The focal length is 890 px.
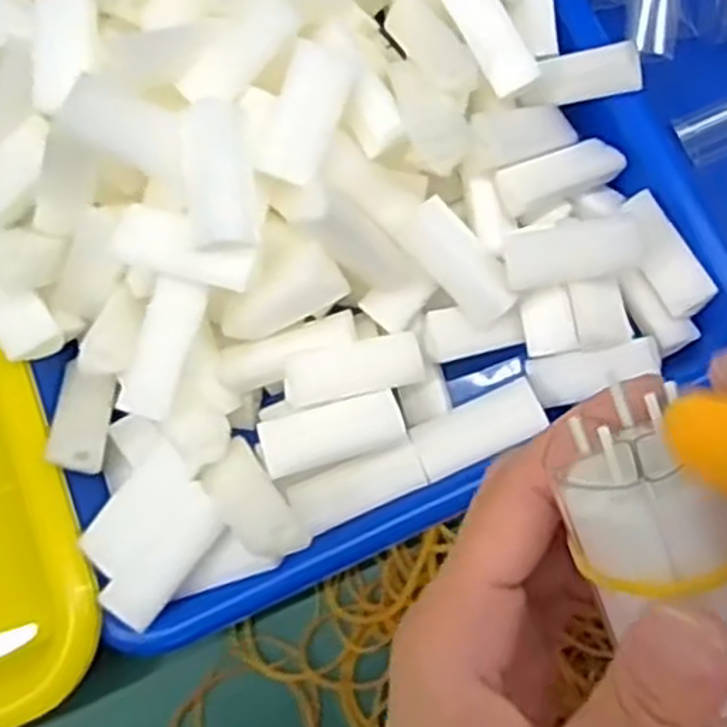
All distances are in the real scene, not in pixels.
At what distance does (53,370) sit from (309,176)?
0.392 ft

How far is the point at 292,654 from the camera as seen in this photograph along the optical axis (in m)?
0.33

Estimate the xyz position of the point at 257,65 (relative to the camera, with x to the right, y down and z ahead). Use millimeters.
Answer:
(-34, -98, 285)

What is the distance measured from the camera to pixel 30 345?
12.32 inches

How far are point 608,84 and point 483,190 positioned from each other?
0.06 meters

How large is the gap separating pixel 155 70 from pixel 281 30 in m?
0.04

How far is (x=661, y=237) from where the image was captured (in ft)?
1.00

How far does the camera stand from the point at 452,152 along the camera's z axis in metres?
0.28

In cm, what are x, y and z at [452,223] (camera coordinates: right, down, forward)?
(3.1, -4.8, 29.4)

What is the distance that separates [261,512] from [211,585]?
3.6cm

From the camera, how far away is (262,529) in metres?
0.28

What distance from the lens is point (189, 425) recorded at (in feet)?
0.99

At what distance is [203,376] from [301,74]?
0.11m

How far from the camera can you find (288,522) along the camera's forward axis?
28.4cm

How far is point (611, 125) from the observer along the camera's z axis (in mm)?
319

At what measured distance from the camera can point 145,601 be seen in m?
0.30

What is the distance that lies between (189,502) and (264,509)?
31 mm

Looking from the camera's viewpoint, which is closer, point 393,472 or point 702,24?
point 393,472

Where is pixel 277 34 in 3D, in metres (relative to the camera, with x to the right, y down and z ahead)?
(-0.028, -0.109, 0.285)
